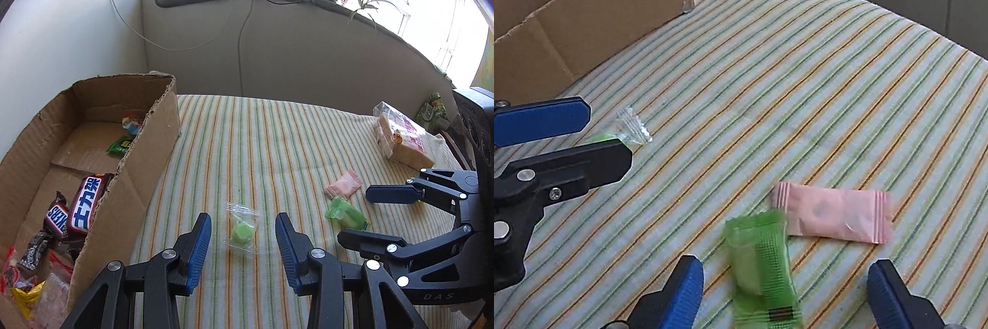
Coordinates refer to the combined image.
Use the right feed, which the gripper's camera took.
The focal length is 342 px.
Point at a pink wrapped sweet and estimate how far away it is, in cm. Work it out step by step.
Pixel: (834, 213)
Opposite edges: (780, 209), (892, 219)
Size in pixels = sqrt((892 - 780)^2 + (219 - 209)^2) = 112 px
Actual size: about 4.5 cm
Distance from the camera = focal length * actual size / size in pixels = 342 * 4.5 / 112 = 13.7 cm
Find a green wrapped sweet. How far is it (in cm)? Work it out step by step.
Pixel: (763, 271)
Opposite edges: (732, 276), (790, 267)
Size in pixels = sqrt((790 - 732)^2 + (276 - 267)^2) = 59 px
Actual size: about 2.1 cm
Distance from the camera = focal length * actual size / size in pixels = 342 * 2.1 / 59 = 12.2 cm
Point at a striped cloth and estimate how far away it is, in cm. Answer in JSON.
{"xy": [890, 94], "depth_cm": 16.3}
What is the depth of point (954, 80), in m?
0.17
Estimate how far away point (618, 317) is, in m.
0.12
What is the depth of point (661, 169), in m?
0.15
